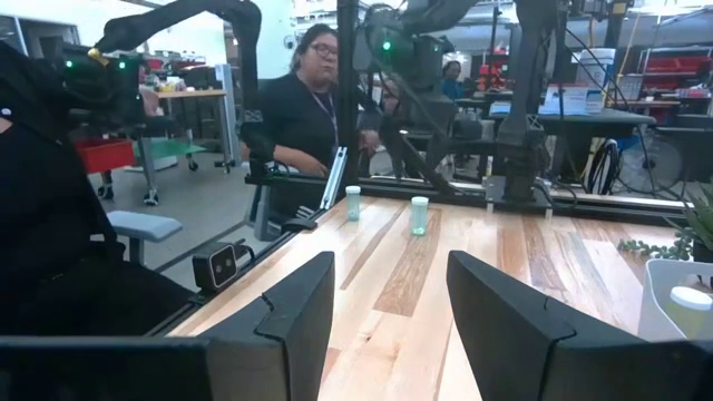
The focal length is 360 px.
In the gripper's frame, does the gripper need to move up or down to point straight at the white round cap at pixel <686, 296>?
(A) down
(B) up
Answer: A
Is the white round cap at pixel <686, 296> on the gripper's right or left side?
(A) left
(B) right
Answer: B
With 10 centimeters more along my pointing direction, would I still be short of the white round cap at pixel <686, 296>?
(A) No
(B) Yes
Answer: B
